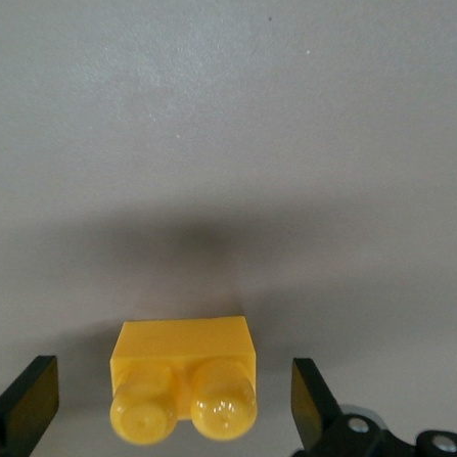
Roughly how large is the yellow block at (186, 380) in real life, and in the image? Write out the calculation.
Real size ≈ 6.0 cm
Edges: (113, 384), (255, 377)
Apparent size = √((255 - 113)² + (384 - 377)²) = 142 px
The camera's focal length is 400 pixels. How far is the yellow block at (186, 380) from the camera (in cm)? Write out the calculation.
Depth = focal length · real size / apparent size = 400 · 6.0 / 142 = 16.9 cm
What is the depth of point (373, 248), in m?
0.198
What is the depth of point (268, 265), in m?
0.197
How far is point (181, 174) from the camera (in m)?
0.186
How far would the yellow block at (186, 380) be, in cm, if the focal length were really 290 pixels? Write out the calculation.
Depth = focal length · real size / apparent size = 290 · 6.0 / 142 = 12.3 cm
